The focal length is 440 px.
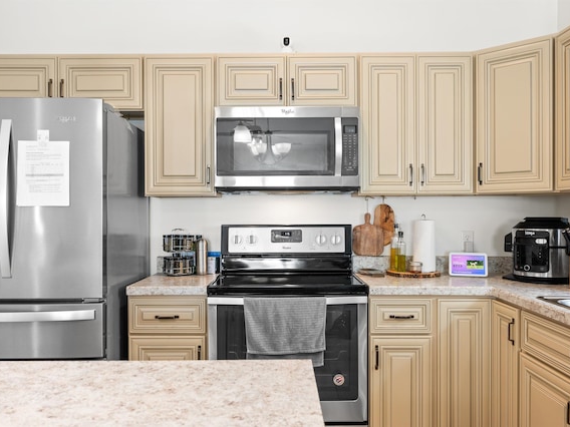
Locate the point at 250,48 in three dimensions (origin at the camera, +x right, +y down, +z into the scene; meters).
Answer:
(-0.23, -1.08, 2.86)

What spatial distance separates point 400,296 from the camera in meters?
2.24

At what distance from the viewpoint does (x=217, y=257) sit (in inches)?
109

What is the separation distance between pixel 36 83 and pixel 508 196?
2972 millimetres

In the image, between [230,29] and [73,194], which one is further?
[230,29]

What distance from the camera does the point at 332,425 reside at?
2.22 metres

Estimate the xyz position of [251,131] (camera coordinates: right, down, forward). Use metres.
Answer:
(-0.19, -0.46, 2.45)

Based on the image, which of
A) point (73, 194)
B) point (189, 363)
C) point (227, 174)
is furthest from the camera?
point (227, 174)

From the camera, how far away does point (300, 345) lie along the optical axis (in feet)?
7.12

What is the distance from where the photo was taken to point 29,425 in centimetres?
68

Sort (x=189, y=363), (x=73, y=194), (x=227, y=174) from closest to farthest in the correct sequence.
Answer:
(x=189, y=363) → (x=73, y=194) → (x=227, y=174)

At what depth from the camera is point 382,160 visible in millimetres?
2537

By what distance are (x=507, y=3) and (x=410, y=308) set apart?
2.09m

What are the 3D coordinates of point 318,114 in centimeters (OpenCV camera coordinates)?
(19, -56, 247)

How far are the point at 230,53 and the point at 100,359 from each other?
1.79 metres

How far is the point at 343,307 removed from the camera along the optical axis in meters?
2.24

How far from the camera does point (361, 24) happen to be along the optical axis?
2.87m

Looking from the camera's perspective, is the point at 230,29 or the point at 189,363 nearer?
the point at 189,363

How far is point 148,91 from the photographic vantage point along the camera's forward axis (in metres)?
2.51

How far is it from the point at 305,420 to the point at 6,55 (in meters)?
2.76

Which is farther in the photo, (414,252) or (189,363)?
(414,252)

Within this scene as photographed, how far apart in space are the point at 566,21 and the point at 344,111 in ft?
5.02

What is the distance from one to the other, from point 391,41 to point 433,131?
0.75 m
